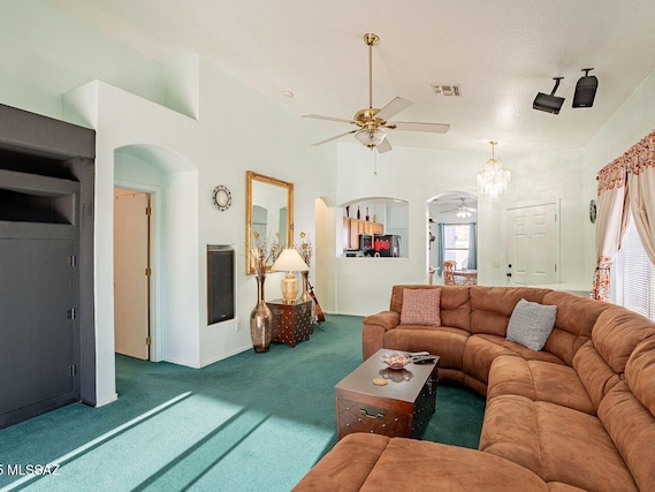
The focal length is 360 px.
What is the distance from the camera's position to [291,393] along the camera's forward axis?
335 cm

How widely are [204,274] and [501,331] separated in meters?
3.31

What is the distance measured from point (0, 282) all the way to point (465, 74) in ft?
13.9

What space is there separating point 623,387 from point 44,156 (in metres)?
4.32

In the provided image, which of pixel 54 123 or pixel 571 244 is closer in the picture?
pixel 54 123

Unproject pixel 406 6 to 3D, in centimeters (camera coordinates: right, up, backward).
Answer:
(56, 170, -255)

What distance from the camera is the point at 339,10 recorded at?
9.00 feet

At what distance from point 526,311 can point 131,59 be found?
194 inches

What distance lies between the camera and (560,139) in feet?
16.6

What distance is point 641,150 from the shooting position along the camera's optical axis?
3.07 meters

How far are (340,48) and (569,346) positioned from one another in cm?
320

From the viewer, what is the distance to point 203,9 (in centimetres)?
312

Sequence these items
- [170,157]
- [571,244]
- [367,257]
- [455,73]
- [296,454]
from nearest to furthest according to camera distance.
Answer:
[296,454] < [455,73] < [170,157] < [571,244] < [367,257]

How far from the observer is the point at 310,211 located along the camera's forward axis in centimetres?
634

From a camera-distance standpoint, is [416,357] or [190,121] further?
[190,121]

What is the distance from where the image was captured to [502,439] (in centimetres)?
171

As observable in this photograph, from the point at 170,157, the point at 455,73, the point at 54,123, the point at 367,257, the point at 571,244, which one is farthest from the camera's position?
the point at 367,257

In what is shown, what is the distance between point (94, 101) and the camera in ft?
10.2

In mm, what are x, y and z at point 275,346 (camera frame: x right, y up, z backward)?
(-715, -1386, -4984)

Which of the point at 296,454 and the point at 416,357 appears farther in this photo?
the point at 416,357

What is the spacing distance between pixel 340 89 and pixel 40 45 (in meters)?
2.87

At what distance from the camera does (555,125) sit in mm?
4454

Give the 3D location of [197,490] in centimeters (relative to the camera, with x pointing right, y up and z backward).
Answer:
(-73, -138, -203)
